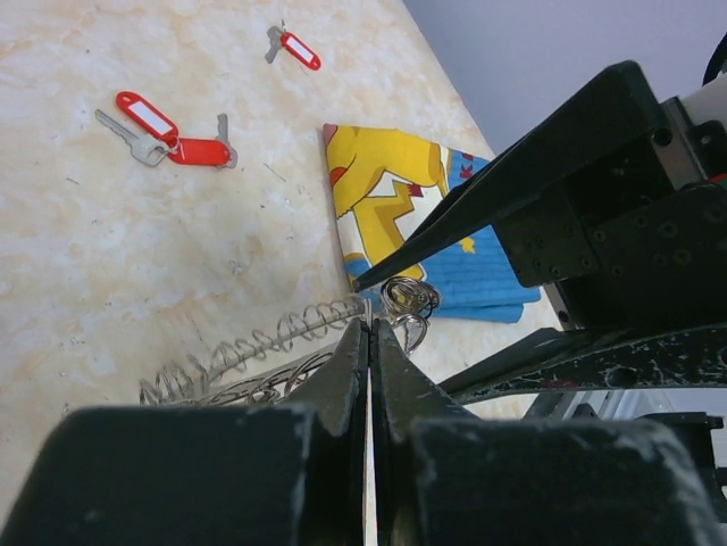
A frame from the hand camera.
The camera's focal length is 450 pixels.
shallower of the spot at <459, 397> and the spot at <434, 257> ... spot at <459, 397>
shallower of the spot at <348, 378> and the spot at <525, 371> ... spot at <348, 378>
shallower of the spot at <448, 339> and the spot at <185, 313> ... spot at <185, 313>
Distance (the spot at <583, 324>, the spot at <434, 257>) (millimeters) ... 258
